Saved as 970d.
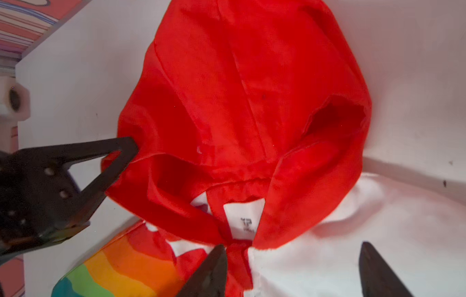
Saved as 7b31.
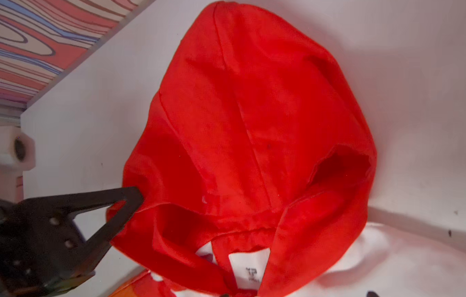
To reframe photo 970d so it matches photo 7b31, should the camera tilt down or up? up
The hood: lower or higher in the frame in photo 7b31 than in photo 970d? lower
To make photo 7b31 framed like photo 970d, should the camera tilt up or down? down
